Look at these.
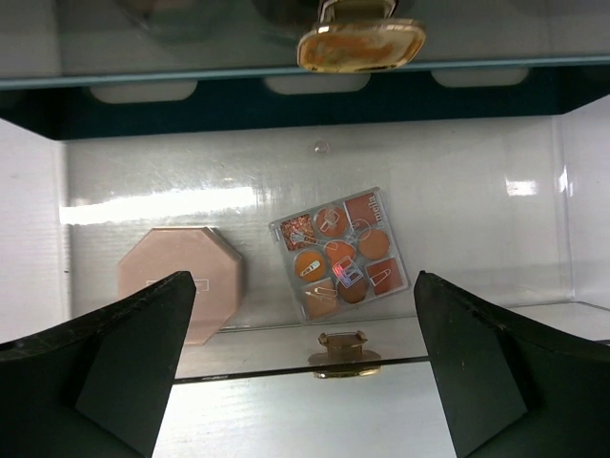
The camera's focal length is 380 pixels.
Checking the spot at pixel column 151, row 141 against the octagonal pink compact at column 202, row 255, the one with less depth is the octagonal pink compact at column 202, row 255.
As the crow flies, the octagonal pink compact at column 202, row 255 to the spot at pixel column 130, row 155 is 8.6 centimetres.
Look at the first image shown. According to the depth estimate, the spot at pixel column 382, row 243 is 22.9 centimetres from the camera.
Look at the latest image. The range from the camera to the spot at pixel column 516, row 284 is 24.2 centimetres.
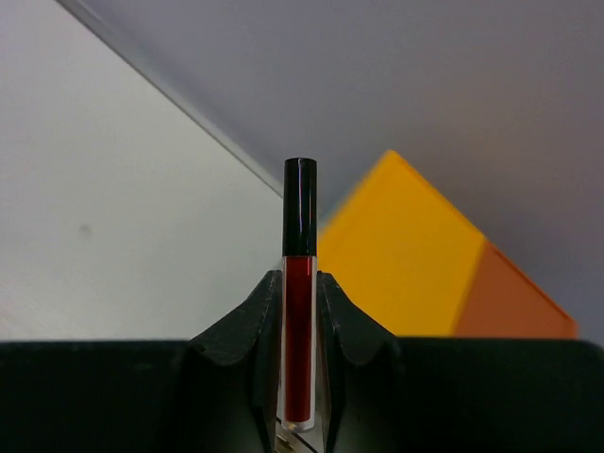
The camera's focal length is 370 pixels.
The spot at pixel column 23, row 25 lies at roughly 56.8 centimetres from the camera.
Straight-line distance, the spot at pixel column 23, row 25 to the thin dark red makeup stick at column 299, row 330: 69.8 centimetres.
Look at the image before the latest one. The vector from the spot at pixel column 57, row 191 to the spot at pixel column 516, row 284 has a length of 29.4 centimetres.
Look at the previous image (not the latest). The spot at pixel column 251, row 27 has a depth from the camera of 14.7 centimetres.
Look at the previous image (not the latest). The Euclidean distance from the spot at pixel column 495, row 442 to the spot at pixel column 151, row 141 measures 22.4 centimetres.
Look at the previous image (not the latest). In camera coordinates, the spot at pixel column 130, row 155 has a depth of 22.9 centimetres.
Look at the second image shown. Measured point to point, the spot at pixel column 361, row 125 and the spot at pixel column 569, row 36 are 23.8 centimetres apart.
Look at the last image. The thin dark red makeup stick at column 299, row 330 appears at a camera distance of 13.9 centimetres.
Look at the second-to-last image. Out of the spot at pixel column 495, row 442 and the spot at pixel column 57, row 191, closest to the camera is the spot at pixel column 495, row 442.
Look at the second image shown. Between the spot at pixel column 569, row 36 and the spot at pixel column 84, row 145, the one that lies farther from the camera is the spot at pixel column 84, row 145.
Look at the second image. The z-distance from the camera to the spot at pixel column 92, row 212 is 49.3 centimetres.
